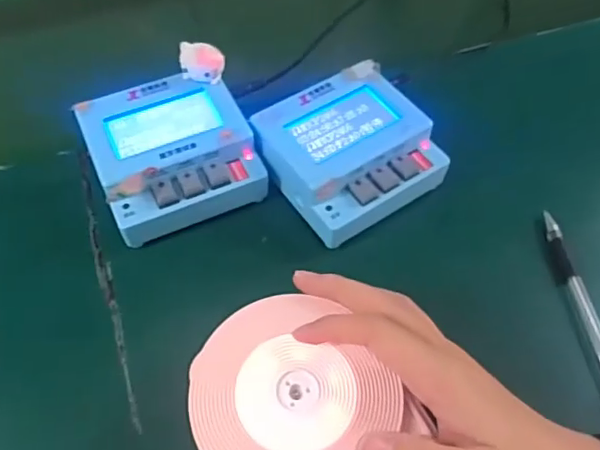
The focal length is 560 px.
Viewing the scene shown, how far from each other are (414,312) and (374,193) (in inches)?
3.94

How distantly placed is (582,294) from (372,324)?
168 mm

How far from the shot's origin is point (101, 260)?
0.364 m

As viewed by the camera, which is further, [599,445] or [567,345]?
[567,345]

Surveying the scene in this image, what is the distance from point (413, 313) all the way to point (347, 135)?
139mm

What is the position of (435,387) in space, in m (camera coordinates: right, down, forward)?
(0.061, 0.073, 0.251)

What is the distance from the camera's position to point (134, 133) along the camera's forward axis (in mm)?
368

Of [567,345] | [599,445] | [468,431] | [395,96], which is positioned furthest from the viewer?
[395,96]

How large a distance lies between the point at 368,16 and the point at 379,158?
0.311m

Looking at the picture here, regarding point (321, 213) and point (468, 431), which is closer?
point (468, 431)

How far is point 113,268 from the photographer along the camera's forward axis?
36.2cm

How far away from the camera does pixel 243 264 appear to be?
1.205ft

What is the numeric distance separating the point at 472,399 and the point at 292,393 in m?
0.085

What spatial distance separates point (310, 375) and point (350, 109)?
19.0cm

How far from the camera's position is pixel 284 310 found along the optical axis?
290mm

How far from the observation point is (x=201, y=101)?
38.1cm

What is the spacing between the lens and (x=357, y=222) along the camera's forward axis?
1.184 ft

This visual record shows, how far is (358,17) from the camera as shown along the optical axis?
0.624 meters

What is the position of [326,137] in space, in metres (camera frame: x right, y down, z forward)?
(0.018, -0.058, 0.371)

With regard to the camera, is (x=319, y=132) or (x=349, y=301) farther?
(x=319, y=132)

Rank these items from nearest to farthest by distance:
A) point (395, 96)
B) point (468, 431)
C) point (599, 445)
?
point (468, 431)
point (599, 445)
point (395, 96)

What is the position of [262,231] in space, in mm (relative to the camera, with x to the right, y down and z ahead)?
(-25, 4, 377)

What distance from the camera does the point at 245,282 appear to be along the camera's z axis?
0.363 m
